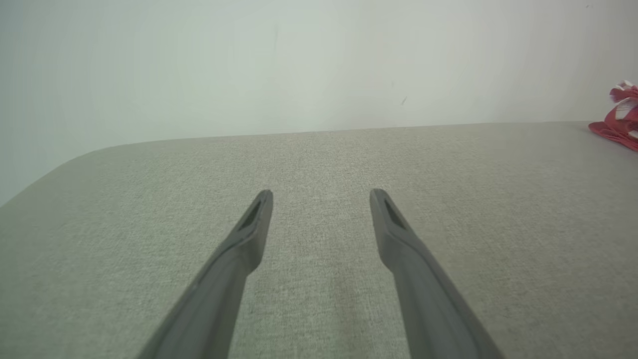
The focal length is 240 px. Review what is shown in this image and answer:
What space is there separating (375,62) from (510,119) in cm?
39.4

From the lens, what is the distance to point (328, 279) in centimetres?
16.3

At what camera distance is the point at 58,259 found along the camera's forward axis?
0.180 meters

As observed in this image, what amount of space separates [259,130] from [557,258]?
509 millimetres

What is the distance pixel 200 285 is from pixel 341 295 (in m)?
0.109

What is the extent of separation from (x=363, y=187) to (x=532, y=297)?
149mm

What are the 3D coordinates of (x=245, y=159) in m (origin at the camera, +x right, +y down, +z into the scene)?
(-0.089, -0.039, 0.295)

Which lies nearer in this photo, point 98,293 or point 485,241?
point 98,293

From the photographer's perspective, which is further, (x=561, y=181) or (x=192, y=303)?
(x=561, y=181)

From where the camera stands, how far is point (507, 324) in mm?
140

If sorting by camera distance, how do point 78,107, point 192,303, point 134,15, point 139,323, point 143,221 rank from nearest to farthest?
1. point 192,303
2. point 139,323
3. point 143,221
4. point 134,15
5. point 78,107

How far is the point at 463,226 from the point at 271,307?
0.536ft

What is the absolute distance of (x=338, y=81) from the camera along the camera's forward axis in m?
0.499

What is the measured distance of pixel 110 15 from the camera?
1.270 ft

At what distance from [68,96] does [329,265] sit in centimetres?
61.4

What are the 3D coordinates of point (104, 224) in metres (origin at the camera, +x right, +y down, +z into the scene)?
(-0.192, 0.030, 0.209)

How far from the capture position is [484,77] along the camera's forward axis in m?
0.528

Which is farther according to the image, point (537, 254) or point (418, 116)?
point (418, 116)

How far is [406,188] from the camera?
0.778ft

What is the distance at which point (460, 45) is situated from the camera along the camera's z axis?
1.599 feet

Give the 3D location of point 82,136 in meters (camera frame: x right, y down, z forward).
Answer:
(-0.500, -0.116, 0.487)

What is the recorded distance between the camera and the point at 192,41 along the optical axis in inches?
16.79

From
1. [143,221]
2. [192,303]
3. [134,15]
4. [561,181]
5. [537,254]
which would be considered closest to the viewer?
[192,303]
